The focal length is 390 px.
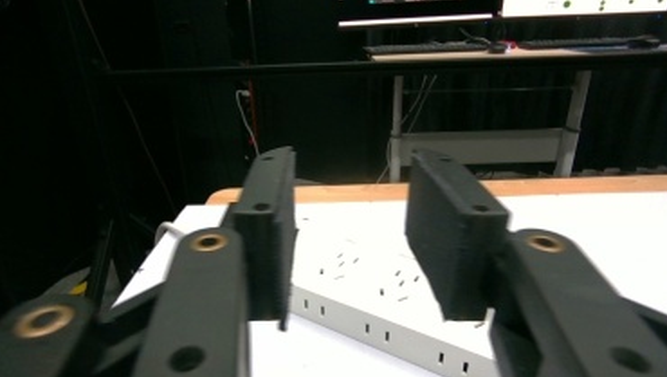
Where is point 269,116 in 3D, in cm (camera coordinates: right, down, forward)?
(-35.4, -39.7, 216.7)

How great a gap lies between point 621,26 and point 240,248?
218.3 cm

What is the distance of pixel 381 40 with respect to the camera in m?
1.766

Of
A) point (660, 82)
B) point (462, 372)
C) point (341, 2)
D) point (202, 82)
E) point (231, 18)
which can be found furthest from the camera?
point (660, 82)

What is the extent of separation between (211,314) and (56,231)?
4.908 feet

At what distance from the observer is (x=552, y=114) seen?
7.007 ft

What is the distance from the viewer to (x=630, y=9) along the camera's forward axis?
1.557 metres

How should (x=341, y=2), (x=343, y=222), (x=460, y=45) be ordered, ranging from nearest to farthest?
1. (x=343, y=222)
2. (x=460, y=45)
3. (x=341, y=2)

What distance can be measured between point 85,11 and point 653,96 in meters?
2.801

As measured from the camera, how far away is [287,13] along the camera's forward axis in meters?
1.959

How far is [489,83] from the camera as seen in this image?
211.6 cm

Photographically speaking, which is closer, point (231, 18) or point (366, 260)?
point (366, 260)

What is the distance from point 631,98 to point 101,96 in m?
2.684

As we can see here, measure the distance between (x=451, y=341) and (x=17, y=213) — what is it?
1348mm

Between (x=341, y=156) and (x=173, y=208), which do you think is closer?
(x=173, y=208)

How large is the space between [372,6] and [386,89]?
18.43 inches

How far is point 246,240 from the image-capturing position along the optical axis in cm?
8.0

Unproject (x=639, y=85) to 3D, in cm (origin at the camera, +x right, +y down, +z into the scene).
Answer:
(173.6, -58.3, 226.3)

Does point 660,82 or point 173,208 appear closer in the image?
point 173,208

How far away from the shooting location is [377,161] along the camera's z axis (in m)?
2.170

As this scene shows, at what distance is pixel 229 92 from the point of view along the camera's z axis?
1.528 meters

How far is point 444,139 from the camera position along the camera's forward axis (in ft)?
6.277

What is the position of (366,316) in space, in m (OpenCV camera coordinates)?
(0.019, 0.075, 0.227)
